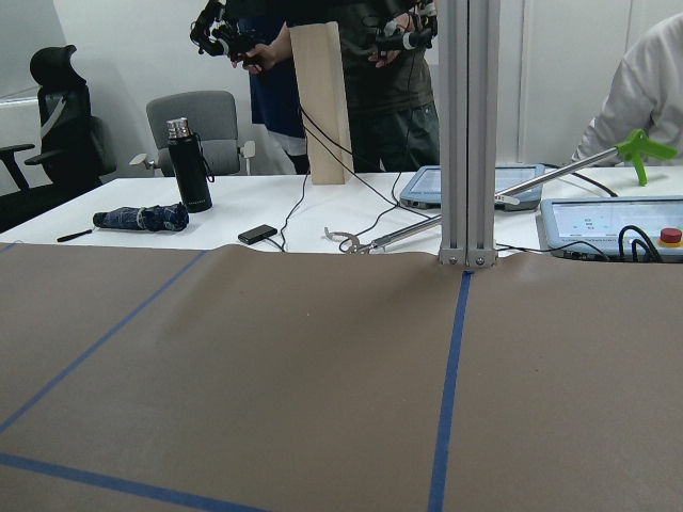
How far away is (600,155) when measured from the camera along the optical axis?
1039mm

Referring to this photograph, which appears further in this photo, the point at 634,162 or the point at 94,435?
the point at 634,162

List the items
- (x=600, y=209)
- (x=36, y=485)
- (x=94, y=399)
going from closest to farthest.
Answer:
(x=36, y=485) < (x=94, y=399) < (x=600, y=209)

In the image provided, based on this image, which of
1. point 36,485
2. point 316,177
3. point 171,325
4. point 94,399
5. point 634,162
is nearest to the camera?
point 36,485

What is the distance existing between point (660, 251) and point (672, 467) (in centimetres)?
50.2

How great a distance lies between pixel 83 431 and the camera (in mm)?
441

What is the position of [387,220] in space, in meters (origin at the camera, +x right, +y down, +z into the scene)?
(0.099, -0.073, 1.053)

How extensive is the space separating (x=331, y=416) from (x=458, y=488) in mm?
122

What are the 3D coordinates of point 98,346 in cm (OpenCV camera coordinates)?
(-27.7, 10.5, 56.1)

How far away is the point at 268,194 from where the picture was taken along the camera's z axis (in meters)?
1.292

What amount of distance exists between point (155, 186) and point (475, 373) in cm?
127.7

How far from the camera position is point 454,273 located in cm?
61.3

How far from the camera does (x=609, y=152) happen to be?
3.418 feet

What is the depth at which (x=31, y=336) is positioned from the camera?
59.7 cm

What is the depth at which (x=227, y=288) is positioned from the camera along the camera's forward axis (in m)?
0.648

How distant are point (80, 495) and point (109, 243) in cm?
82.4

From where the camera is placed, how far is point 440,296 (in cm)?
57.1

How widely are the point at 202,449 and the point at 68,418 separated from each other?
0.149m

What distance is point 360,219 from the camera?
107.5 cm

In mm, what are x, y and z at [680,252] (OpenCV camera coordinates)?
(512, -3, 743)

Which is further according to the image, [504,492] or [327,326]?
[327,326]

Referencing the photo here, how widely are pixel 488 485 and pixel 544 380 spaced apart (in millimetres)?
125

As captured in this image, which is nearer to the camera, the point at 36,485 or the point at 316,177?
the point at 36,485
